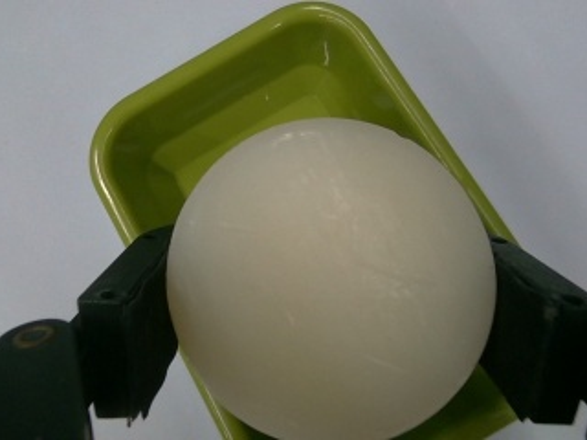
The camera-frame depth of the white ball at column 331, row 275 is 0.066 metres.
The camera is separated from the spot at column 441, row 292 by 0.069 metres.
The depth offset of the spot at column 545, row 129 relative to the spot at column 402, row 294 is 0.082 metres.
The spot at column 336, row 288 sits 0.066 metres from the camera.
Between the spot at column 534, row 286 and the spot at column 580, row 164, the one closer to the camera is the spot at column 534, row 286.
